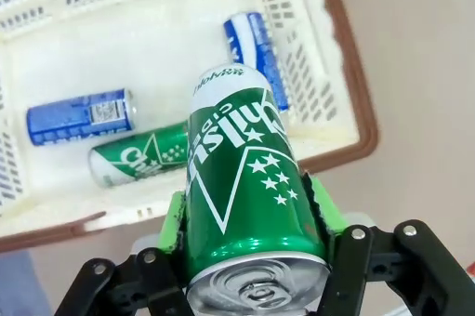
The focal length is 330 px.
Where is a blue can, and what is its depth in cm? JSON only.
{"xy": [101, 113], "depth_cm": 36.6}
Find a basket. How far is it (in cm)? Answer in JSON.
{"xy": [115, 1], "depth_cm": 40.4}
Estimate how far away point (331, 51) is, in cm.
27.4
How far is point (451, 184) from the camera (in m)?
0.496
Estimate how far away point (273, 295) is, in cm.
10.7
